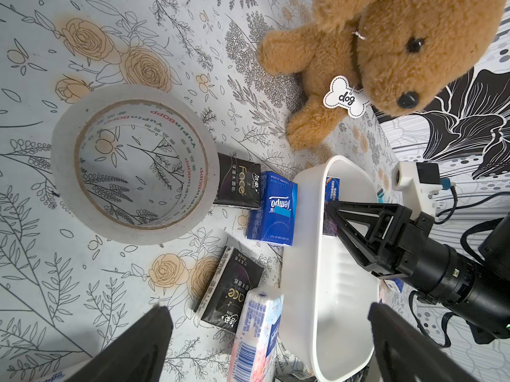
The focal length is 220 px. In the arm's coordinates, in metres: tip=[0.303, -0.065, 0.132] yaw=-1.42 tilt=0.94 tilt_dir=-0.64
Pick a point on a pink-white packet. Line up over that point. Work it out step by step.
Pink-white packet: at (260, 330)
Spot straight below the gripper: (164, 271)
Error right in the picture ≈ 0.068 m
Error up in the picture ≈ -0.050 m
Picture right, in the arm's axes = (cos(yaw), sin(yaw)) = (cos(-1.42), sin(-1.42)) = (0.150, -0.989)
Picture up, in the arm's axes = (-sin(yaw), cos(yaw)) = (0.989, 0.150)
Move = error right * picture right + error up * picture up = 0.068 * (0.150, -0.989) + (-0.050) * (0.989, 0.150) = (-0.039, -0.075) m
Target = tip + move = (0.303, -0.065) + (-0.039, -0.075) = (0.264, -0.140) m
Distance to move = sqrt((-0.039)^2 + (-0.075)^2) = 0.085 m
Lined up already (within 0.02 m)? 0.085 >= 0.02, so no
